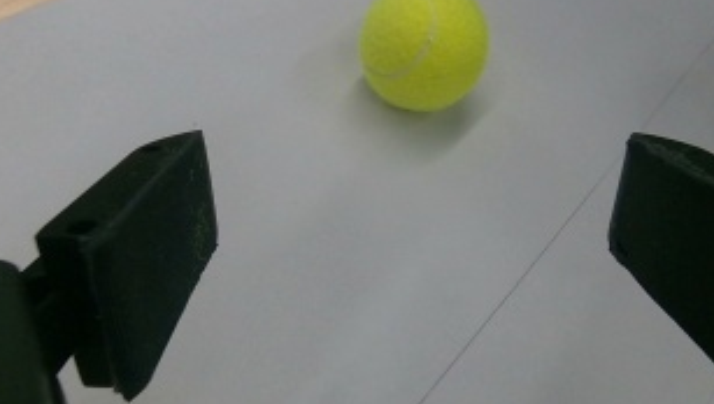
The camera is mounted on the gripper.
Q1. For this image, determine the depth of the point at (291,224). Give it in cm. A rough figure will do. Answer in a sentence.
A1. The depth of the point at (291,224) is 23 cm.

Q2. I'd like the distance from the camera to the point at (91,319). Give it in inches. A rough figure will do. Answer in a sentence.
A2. The distance between the lens and the point at (91,319) is 3 in.

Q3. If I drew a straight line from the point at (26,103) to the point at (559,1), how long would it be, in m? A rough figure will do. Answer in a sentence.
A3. The vector from the point at (26,103) to the point at (559,1) has a length of 0.34 m.

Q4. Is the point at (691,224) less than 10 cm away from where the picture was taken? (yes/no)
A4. yes

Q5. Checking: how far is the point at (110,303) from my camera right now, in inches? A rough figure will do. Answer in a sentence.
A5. Looking through the camera, the point at (110,303) is about 3 in away.

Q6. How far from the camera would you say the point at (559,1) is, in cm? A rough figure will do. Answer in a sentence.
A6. The depth of the point at (559,1) is 35 cm.

